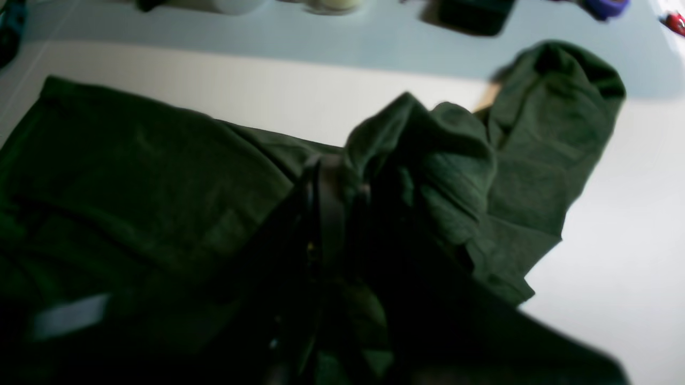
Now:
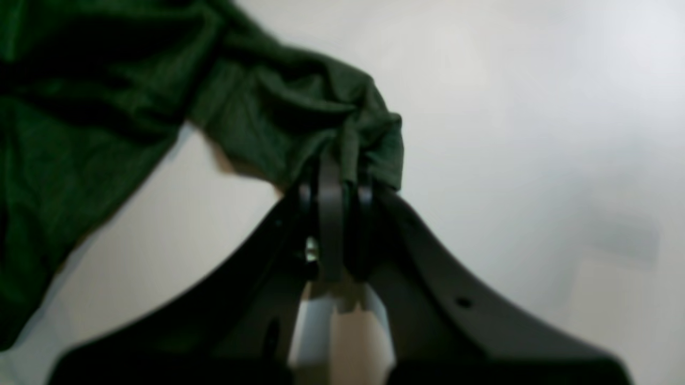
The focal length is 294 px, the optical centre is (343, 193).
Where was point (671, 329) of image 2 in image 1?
out of view
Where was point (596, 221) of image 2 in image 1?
out of view
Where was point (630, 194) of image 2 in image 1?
out of view
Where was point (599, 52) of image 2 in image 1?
out of view
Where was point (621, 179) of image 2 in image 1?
out of view
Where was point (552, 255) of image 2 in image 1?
out of view
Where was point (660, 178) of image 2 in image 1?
out of view
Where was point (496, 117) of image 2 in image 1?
out of view
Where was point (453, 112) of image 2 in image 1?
out of view
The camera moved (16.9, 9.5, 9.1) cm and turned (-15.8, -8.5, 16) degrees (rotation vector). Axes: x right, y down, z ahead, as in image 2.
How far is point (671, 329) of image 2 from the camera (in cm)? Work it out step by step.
Same point in image 1: out of view, so can't triangulate
Depth by eye ~ 9.3 cm
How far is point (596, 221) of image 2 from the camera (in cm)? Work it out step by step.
Same point in image 1: out of view, so can't triangulate
Depth by eye ~ 10.1 cm
